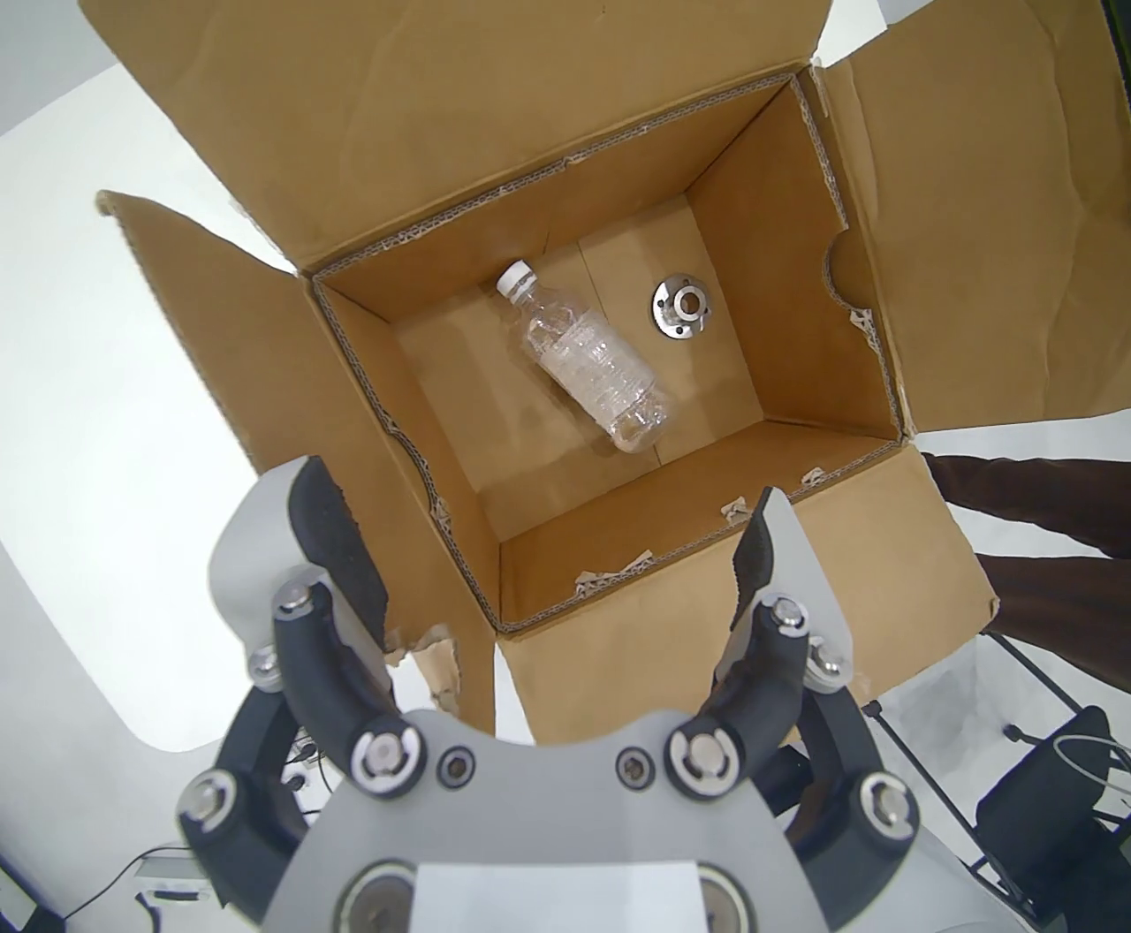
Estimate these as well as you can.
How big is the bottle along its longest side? 187 millimeters
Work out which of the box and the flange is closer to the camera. The box
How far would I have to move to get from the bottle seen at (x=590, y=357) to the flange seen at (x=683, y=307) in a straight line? 110 millimeters
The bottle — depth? 349 millimeters
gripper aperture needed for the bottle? 65 millimeters
